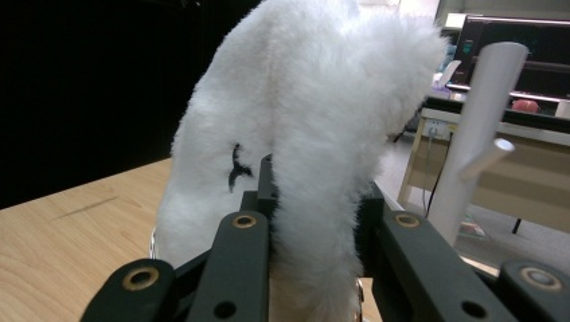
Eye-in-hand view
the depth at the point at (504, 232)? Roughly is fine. 176 cm
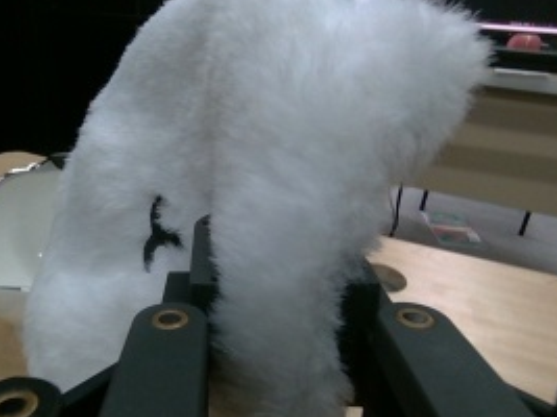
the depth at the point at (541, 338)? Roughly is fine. 38 cm
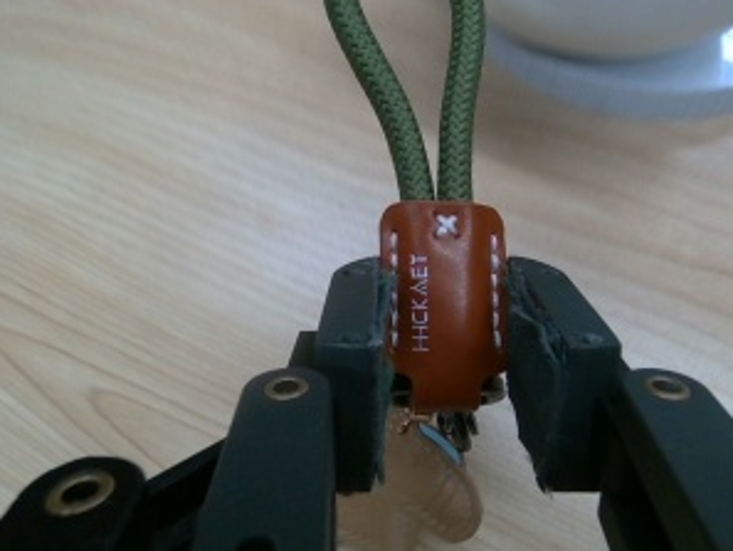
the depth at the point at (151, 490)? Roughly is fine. 6 cm
